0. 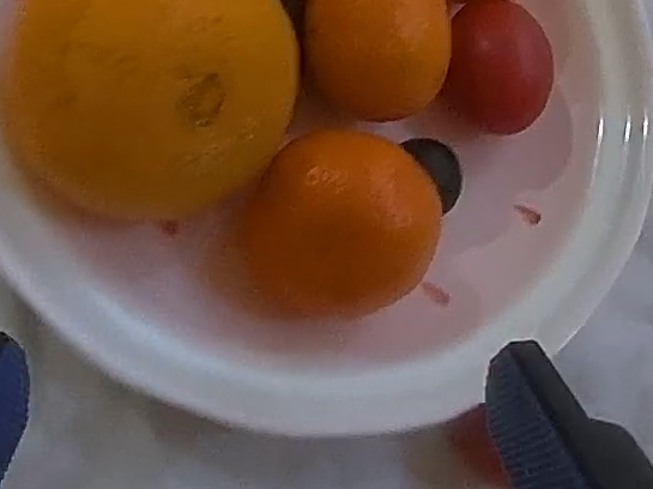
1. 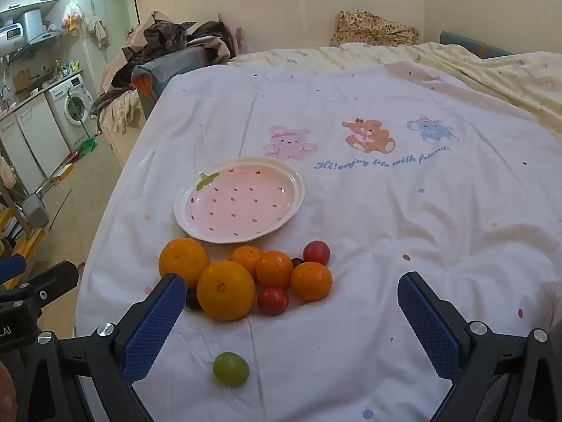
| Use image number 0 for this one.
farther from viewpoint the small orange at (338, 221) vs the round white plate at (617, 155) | the round white plate |
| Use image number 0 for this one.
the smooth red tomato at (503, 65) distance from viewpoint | 0.185 m |
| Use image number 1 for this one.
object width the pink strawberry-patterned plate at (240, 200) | 0.195 m |
